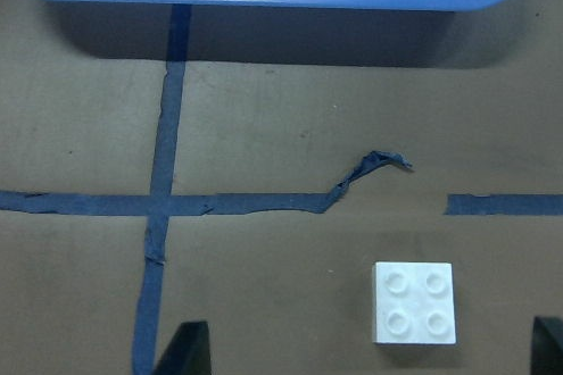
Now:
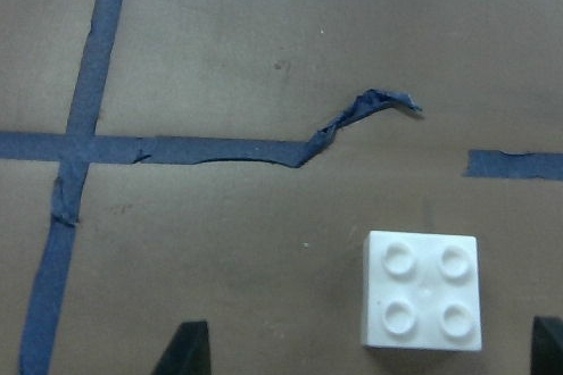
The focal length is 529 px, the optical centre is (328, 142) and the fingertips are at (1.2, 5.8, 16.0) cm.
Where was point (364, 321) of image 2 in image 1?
[374, 326]
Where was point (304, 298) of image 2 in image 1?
[330, 310]
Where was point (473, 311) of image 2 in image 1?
[449, 317]
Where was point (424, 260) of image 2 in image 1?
[414, 282]
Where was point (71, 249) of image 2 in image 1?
[161, 281]
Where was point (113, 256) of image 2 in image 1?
[192, 285]
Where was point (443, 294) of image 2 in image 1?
[428, 306]
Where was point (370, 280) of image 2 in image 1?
[377, 297]
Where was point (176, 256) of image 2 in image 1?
[237, 283]
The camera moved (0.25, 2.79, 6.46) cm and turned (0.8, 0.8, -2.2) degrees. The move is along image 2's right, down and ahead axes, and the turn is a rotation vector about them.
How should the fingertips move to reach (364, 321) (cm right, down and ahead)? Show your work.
Same point in image 1: (374, 326)
Lens distortion: small
Corrected for the turn = (374, 326) rotated by (-0.8, -0.8, 2.2) degrees = (360, 336)
Parallax in y = 336 - 321 = 15 px
Pixels from centre = 336 - 142 = 194 px
Depth = (focal length * move down - pixels from centre * move ahead) / parallax = (529 * 2.79 - 194 * 6.46) / 15 = (1475.91 - 1253.24) / 15 = 222.67 / 15 = 14.8 cm
Right of the camera = (x - centre x) * depth / focal length = (364 - 328) * 14.8 / 529 = 1.0 cm
Down from the camera = (y - centre y) * depth / focal length = (321 - 142) * 14.8 / 529 = 5.0 cm
Offset = (right, down, depth) - fingertips = (1.0, 5.0, 14.8) - (1.2, 5.8, 16.0) = (-0.2, -0.8, -1.2) cm
Is that point where the fingertips would close? yes
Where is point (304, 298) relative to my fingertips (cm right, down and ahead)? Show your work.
Same point in image 1: (330, 310)
Lens distortion: small
Corrected for the turn = (330, 310) rotated by (-0.8, -0.8, 2.2) degrees = (316, 318)
Parallax in y = 318 - 298 = 20 px
Pixels from centre = 318 - 142 = 176 px
Depth = (focal length * move down - pixels from centre * move ahead) / parallax = (529 * 2.79 - 176 * 6.46) / 20 = (1475.91 - 1136.96) / 20 = 338.95 / 20 = 16.9 cm
Right of the camera = (x - centre x) * depth / focal length = (304 - 328) * 16.9 / 529 = -0.8 cm
Down from the camera = (y - centre y) * depth / focal length = (298 - 142) * 16.9 / 529 = 5.0 cm
Offset = (right, down, depth) - fingertips = (-0.8, 5.0, 16.9) - (1.2, 5.8, 16.0) = (-2.0, -0.8, 0.9) cm
Is that point where the fingertips would close? maybe
